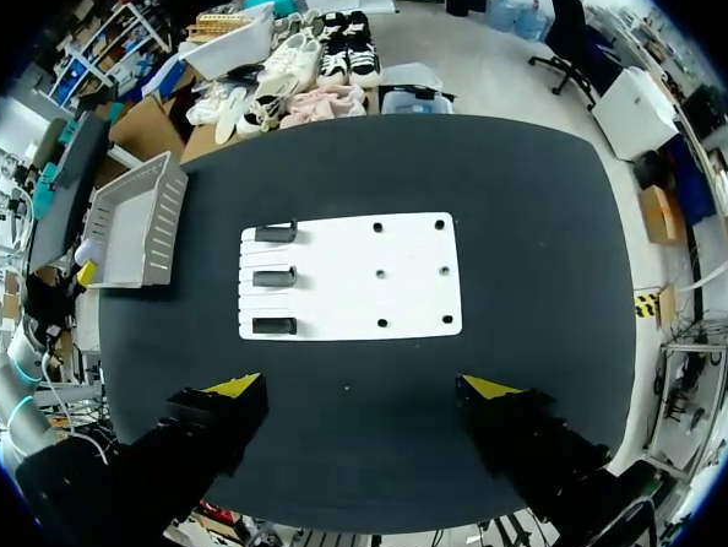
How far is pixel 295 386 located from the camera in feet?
1.044

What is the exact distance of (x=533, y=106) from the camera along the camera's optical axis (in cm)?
118.1

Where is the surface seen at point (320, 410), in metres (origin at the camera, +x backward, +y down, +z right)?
(-0.310, 0.184, -0.059)

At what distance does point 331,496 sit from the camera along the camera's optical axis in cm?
28.4

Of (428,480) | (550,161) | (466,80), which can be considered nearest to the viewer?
(428,480)

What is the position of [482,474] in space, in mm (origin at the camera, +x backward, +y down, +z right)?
(-269, 297, 178)

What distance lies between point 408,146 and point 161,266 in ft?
1.478

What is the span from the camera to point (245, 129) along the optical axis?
2.108 ft

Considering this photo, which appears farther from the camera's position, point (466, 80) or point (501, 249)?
point (466, 80)

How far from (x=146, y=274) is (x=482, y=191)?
0.529 meters

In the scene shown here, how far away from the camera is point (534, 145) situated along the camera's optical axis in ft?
1.123

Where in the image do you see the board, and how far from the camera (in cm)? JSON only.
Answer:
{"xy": [368, 283], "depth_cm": 32.3}

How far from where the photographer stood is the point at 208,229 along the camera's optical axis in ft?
1.224

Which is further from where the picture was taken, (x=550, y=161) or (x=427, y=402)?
(x=550, y=161)

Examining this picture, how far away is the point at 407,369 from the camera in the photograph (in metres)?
0.308

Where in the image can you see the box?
(137,221)

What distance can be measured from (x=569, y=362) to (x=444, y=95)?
122.4 cm

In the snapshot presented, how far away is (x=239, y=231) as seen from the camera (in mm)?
365

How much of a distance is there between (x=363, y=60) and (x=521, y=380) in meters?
0.918
